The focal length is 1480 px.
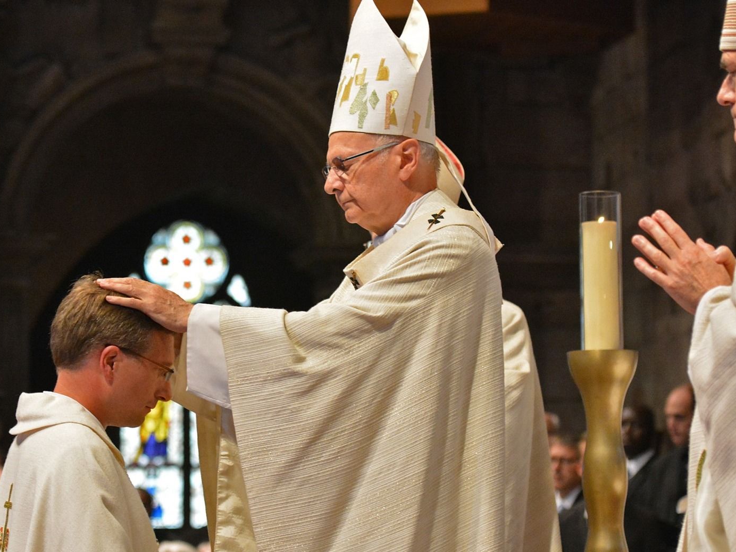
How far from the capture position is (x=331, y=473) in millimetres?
3124

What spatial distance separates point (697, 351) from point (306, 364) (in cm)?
82

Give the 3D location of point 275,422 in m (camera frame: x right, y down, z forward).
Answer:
(-0.20, 0.31, 3.14)

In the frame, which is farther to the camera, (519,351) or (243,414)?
(519,351)

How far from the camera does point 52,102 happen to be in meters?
12.6

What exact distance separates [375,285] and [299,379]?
0.27 m

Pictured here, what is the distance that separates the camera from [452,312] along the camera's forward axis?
126 inches

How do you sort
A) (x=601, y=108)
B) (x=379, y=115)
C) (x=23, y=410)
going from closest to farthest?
1. (x=23, y=410)
2. (x=379, y=115)
3. (x=601, y=108)

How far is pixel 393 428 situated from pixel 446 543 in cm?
27

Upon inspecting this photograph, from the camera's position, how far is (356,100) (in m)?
3.59

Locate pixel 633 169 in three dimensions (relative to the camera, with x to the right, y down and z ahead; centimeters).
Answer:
(222, -89, 1245)

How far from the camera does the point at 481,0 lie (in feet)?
29.9

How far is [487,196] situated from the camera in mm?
13428

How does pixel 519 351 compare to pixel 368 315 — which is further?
pixel 519 351

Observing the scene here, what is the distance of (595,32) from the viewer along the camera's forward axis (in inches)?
408

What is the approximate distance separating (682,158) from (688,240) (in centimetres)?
852

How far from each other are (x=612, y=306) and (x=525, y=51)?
7.47 meters

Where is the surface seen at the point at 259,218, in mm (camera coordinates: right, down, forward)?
(-1149, -604, 15567)

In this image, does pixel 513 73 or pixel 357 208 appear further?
pixel 513 73

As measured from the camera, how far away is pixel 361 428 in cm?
315

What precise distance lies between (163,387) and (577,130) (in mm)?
10866

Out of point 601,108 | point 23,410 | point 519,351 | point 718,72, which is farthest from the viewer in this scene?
point 601,108

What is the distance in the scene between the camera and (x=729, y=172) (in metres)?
10.2
